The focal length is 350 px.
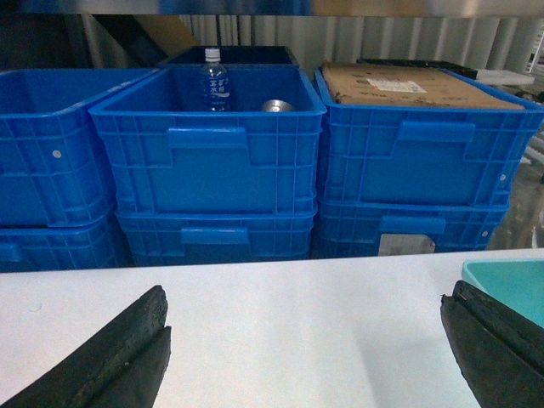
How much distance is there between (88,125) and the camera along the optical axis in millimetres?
467

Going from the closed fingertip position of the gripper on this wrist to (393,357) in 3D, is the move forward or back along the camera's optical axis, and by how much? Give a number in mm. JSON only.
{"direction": "forward", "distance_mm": 273}

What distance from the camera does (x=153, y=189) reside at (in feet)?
1.65

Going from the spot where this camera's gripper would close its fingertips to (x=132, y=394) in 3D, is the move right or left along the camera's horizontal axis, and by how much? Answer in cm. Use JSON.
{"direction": "left", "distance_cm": 4.3}

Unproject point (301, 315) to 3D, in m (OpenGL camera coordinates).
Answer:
(0.026, -0.127, -0.427)

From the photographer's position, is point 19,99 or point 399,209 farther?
point 19,99

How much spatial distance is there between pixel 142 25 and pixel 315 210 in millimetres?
987

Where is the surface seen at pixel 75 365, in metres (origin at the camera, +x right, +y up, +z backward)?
(-0.041, -0.030, -0.069)

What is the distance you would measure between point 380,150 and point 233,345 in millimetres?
343

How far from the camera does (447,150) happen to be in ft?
1.69

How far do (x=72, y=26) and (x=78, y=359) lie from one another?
3.827ft

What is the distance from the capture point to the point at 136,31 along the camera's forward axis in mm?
1117

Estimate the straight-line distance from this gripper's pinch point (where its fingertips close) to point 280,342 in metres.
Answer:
0.32

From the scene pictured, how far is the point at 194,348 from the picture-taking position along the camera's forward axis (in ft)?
1.26

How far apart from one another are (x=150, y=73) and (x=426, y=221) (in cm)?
59.9

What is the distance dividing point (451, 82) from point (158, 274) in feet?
2.22

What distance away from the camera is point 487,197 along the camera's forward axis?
0.56 metres

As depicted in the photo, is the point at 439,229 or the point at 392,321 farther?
the point at 439,229

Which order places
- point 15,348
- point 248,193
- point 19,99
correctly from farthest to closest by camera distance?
point 19,99
point 248,193
point 15,348

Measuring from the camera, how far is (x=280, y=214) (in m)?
0.53

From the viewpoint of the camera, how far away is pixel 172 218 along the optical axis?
1.704 ft

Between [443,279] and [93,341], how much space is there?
0.49 m

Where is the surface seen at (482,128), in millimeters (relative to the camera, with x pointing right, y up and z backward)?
(291, 123, -493)

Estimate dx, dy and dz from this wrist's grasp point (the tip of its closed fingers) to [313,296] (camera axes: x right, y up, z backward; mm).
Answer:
(34, -87, -354)

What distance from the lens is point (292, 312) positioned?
0.43 meters

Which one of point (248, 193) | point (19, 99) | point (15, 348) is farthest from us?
point (19, 99)

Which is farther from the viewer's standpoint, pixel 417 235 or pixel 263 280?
pixel 417 235
